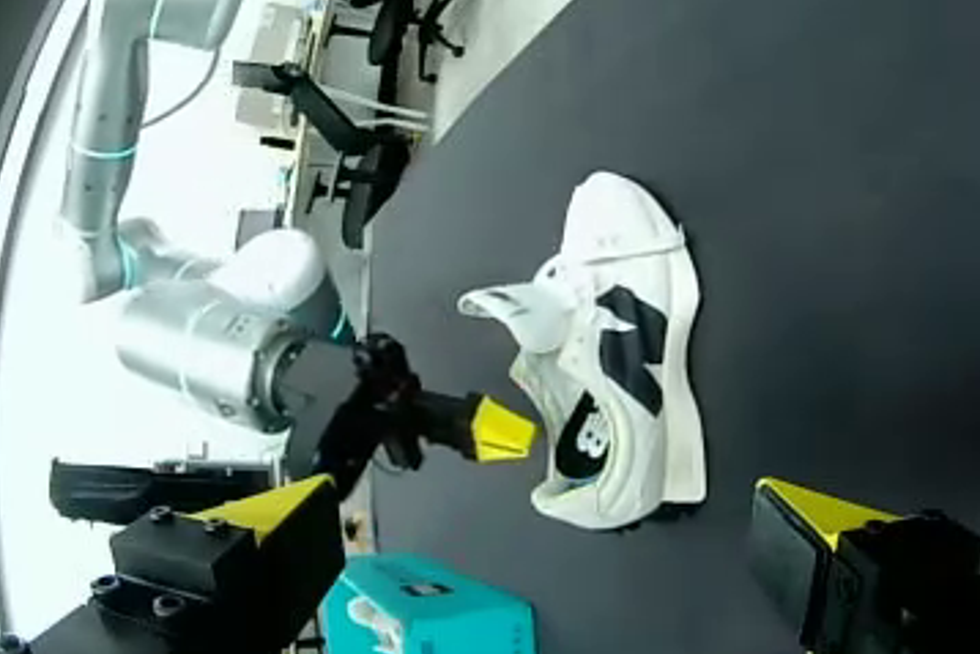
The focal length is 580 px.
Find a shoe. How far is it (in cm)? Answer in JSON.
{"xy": [603, 313], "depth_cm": 41.7}
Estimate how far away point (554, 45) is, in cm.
67.7
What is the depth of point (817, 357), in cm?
34.5
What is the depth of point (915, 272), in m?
0.293
